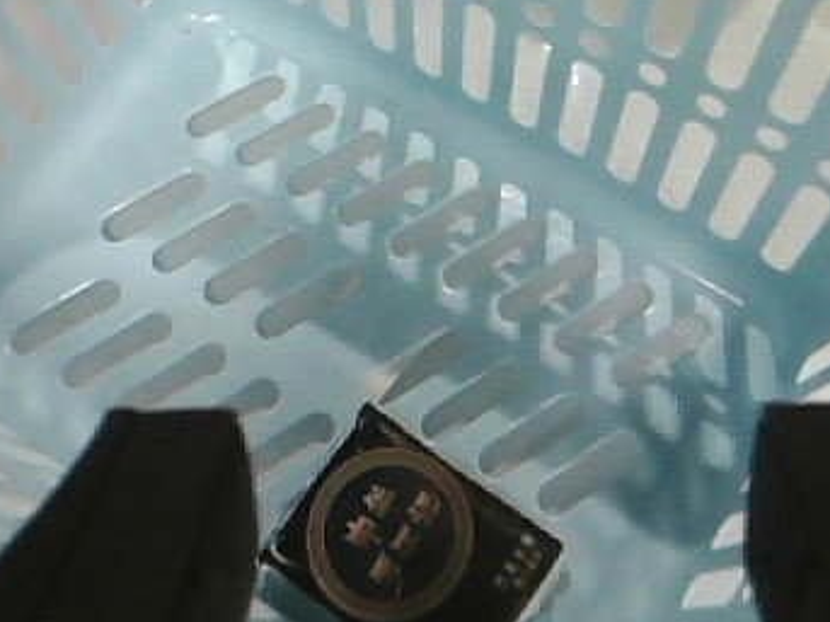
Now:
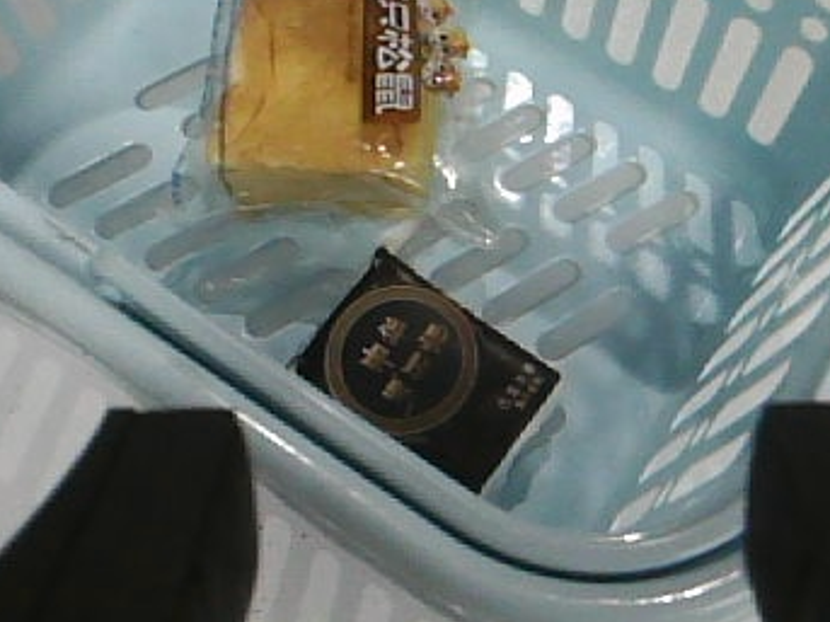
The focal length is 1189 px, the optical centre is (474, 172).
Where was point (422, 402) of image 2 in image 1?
[412, 583]
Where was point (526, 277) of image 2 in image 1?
[524, 418]
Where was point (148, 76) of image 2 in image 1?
[115, 201]
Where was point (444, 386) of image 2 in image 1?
[436, 563]
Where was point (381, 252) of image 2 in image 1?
[366, 409]
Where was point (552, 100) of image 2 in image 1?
[550, 215]
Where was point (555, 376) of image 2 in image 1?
[556, 546]
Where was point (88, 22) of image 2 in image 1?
[47, 146]
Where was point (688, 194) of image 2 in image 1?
[698, 318]
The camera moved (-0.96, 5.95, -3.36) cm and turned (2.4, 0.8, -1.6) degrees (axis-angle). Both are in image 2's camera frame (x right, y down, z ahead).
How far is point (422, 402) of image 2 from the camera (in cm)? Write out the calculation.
Same point in image 1: (412, 583)
Lens distortion: small
With the camera's turn undone = (412, 583) rotated by (-2.4, -0.8, 1.6) degrees = (382, 638)
Parallax in y = 638 - 402 = 236 px
Pixels from centre = 638 - 172 = 466 px
Depth = (focal length * move down - pixels from centre * move ahead) / parallax = (1189 * 5.95 - 466 * (-3.36)) / 236 = (7074.55 - (-1565.76)) / 236 = 8640.31 / 236 = 36.6 cm
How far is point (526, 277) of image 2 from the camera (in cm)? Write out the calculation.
Same point in image 1: (524, 418)
Lens distortion: small
With the camera's turn undone = (524, 418) rotated by (-2.4, -0.8, 1.6) degrees = (500, 471)
Parallax in y = 471 - 277 = 194 px
Pixels from centre = 471 - 172 = 299 px
Depth = (focal length * move down - pixels from centre * move ahead) / parallax = (1189 * 5.95 - 299 * (-3.36)) / 194 = (7074.55 - (-1004.64)) / 194 = 8079.19 / 194 = 41.6 cm
